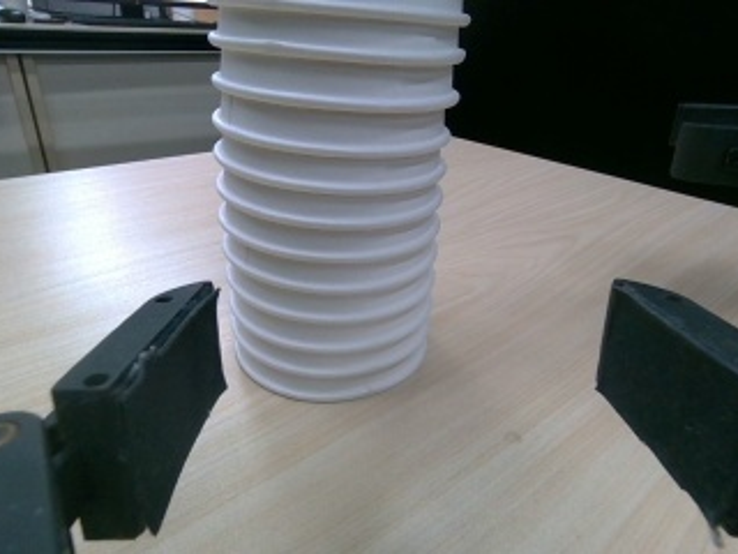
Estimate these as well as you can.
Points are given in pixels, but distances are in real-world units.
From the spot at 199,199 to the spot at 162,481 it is 0.354 m.
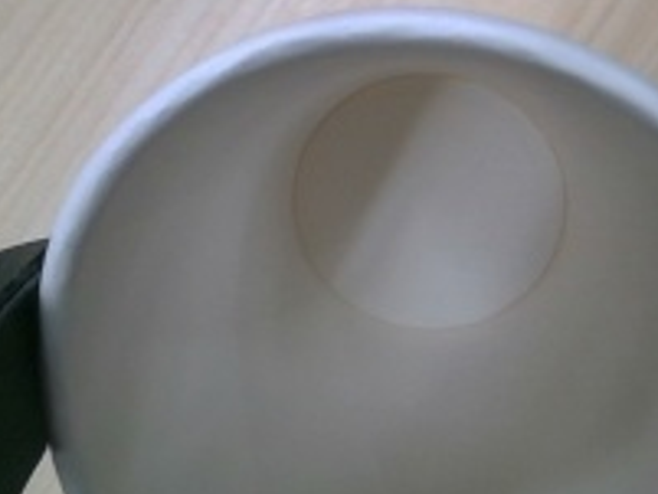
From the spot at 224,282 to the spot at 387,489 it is 0.042 m.
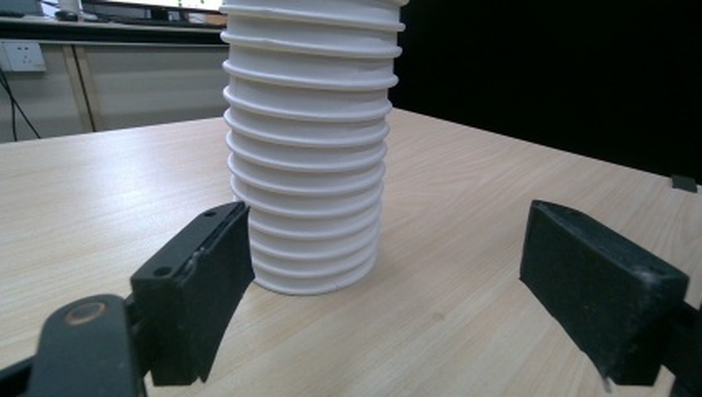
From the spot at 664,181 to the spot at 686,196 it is 0.040 m.
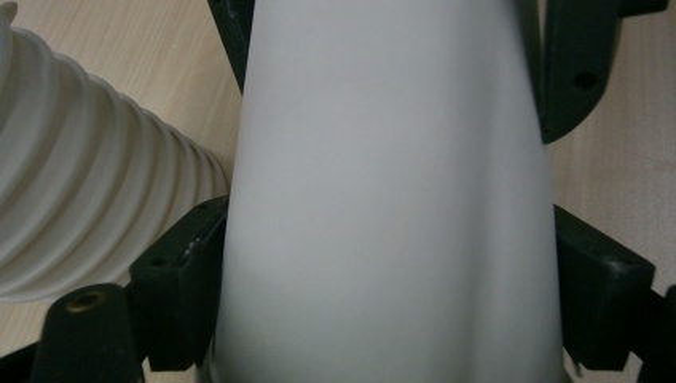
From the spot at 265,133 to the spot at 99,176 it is 0.080 m.
